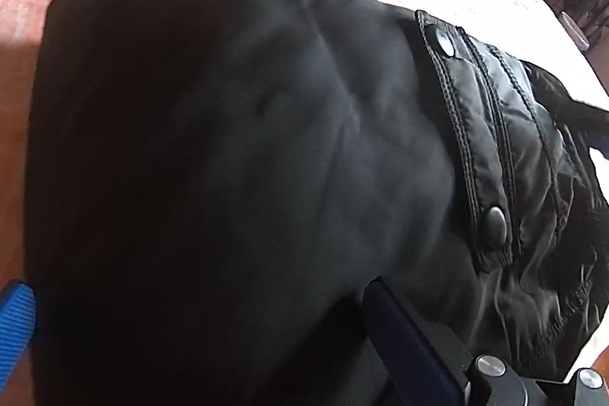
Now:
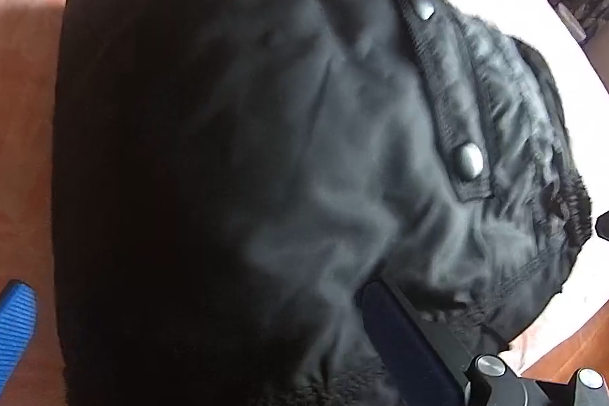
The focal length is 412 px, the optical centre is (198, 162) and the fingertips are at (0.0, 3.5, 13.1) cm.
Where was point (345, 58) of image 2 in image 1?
[361, 119]
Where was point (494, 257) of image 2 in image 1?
[514, 329]
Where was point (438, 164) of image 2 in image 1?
[462, 236]
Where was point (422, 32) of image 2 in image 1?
[446, 75]
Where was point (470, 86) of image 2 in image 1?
[493, 136]
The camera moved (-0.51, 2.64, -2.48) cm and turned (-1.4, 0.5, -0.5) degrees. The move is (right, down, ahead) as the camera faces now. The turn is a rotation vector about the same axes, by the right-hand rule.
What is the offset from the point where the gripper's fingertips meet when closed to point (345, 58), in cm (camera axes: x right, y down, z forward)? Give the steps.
Match in image 1: (361, 119)
Lens distortion: too large to triangulate
Depth ≈ 15.7 cm
Right of the camera ≈ 6.0 cm
Down from the camera ≈ -4.3 cm
Offset = (right, down, depth) - fingertips = (6.0, -4.3, 15.7) - (0.0, 3.5, 13.1) = (6.0, -7.8, 2.6) cm
Would closing now pinch that exact spot? no
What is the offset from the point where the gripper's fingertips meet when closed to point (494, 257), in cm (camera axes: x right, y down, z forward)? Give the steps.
Match in image 1: (514, 329)
Lens distortion: too large to triangulate
Depth ≈ 14.9 cm
Right of the camera ≈ 13.6 cm
Down from the camera ≈ 4.3 cm
Offset = (right, down, depth) - fingertips = (13.6, 4.3, 14.9) - (0.0, 3.5, 13.1) = (13.6, 0.8, 1.8) cm
Would closing now pinch that exact spot? no
